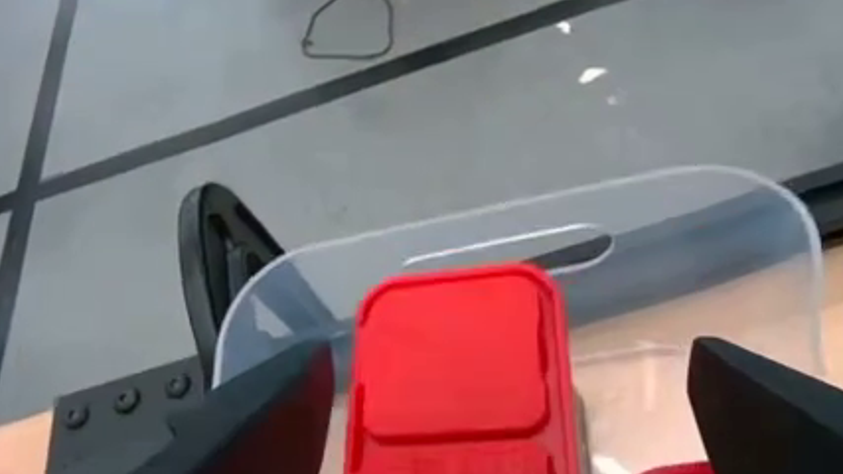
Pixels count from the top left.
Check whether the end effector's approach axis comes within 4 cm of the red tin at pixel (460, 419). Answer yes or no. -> Yes
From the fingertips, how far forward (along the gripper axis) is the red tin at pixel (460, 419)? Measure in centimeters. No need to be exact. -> 1 cm
